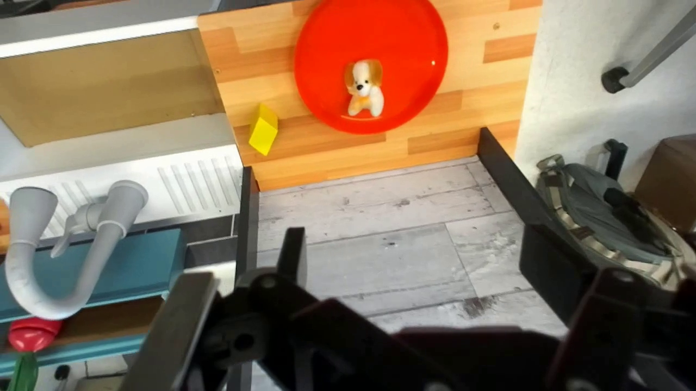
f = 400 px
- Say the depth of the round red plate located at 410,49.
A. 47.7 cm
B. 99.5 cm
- A. 47.7 cm
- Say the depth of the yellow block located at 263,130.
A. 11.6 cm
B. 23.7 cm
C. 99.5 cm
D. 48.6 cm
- D. 48.6 cm
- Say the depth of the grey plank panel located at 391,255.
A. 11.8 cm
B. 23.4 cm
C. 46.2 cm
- C. 46.2 cm
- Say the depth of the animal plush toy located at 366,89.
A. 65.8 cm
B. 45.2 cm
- B. 45.2 cm
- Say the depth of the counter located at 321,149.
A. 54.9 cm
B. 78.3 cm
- A. 54.9 cm
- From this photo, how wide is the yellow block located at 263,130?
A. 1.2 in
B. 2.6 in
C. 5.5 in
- A. 1.2 in
